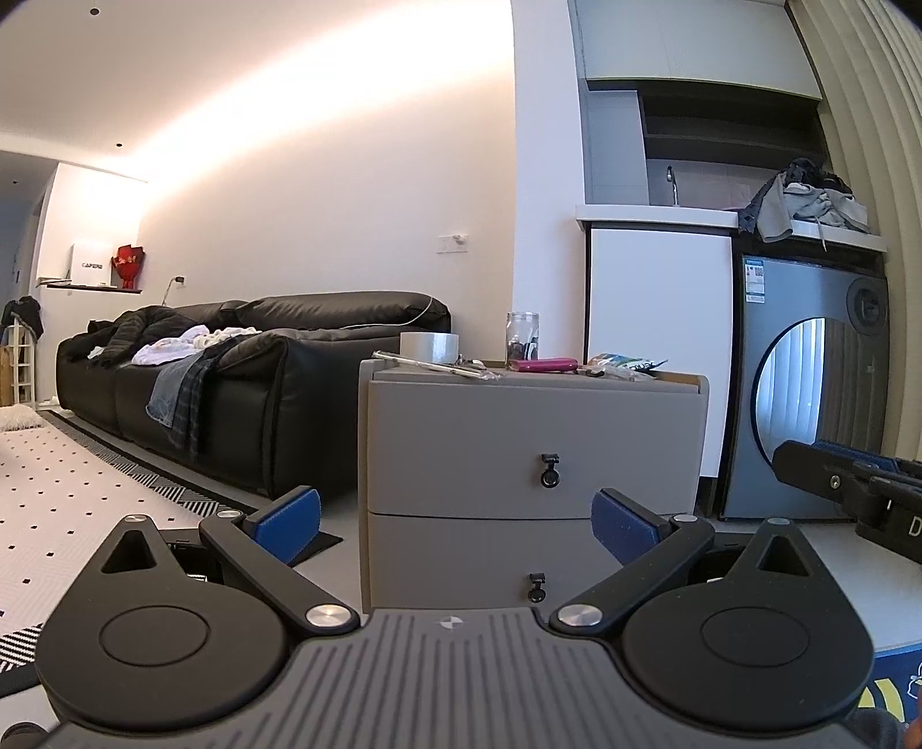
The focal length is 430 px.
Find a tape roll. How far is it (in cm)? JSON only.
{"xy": [430, 347], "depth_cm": 65.4}
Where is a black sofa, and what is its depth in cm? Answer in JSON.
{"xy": [231, 392], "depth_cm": 115.1}
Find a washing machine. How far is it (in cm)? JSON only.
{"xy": [807, 404], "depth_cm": 96.5}
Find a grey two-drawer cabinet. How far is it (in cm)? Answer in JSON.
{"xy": [531, 438], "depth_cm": 48.5}
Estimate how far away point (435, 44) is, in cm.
197.4
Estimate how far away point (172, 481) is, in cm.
123.2
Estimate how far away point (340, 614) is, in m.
0.06
